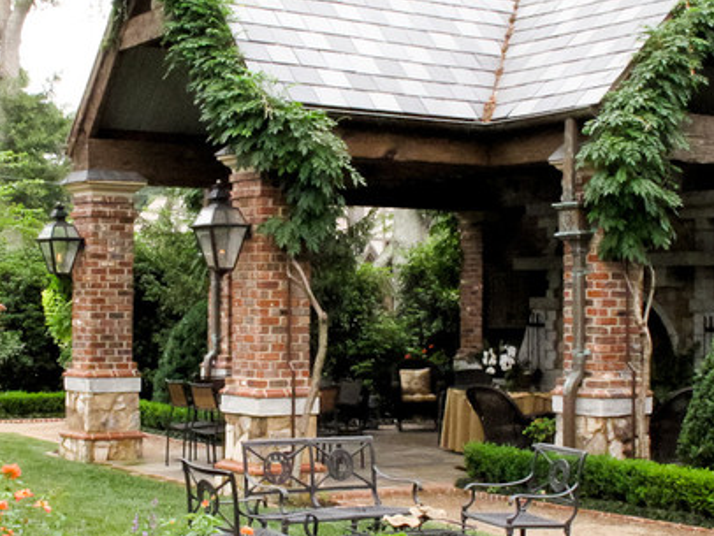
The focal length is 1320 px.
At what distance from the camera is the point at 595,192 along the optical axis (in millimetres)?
11143

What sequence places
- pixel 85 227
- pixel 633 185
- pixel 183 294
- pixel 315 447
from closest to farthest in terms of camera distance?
pixel 315 447, pixel 633 185, pixel 85 227, pixel 183 294

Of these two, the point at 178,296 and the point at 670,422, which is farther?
the point at 178,296

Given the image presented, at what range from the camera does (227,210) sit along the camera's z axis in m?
11.5

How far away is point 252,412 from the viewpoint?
11381 millimetres

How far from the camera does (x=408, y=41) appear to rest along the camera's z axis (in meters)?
12.9

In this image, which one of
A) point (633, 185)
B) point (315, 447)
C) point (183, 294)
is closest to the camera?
point (315, 447)

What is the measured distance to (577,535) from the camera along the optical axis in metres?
10.1

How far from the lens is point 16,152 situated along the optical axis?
28.7 metres

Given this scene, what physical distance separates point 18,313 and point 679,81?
476 inches

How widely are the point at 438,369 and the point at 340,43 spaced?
7584mm

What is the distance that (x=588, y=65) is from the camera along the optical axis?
11972mm

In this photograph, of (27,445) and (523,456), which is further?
(27,445)

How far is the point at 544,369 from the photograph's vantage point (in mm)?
16429

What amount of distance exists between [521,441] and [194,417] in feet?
12.8

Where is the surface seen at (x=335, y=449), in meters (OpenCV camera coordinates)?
(-0.16, 1.28, 9.33)

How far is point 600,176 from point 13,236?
23.2 metres

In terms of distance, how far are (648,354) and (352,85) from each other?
352 cm

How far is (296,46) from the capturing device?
466 inches

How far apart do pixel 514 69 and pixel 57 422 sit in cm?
915

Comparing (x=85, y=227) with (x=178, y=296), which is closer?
(x=85, y=227)

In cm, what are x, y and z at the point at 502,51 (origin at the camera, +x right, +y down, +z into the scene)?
(148, -221, 1359)

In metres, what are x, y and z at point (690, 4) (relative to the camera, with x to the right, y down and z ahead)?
(2.89, -2.29, 11.60)
